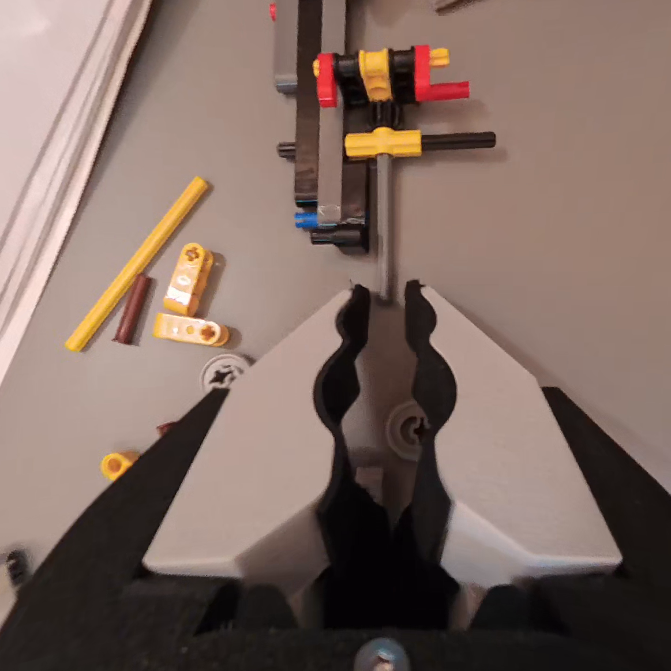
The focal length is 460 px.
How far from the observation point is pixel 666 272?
0.14 m

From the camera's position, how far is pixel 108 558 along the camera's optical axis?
0.07m

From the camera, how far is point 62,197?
17.2cm

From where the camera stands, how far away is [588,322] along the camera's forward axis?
5.53 inches

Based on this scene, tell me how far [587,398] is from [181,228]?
0.479 feet

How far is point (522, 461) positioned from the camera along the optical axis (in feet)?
0.25

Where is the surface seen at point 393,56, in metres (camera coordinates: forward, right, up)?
(0.135, 0.018, 0.080)

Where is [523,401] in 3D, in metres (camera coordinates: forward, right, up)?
(0.089, 0.038, -0.013)

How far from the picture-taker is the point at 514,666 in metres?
0.05

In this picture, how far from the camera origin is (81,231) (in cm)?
17.4

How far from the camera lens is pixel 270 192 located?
0.536 ft

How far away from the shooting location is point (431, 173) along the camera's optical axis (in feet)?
0.51

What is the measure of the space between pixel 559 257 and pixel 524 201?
0.02 m

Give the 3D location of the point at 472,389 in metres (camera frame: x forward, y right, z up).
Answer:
(0.093, 0.029, -0.011)
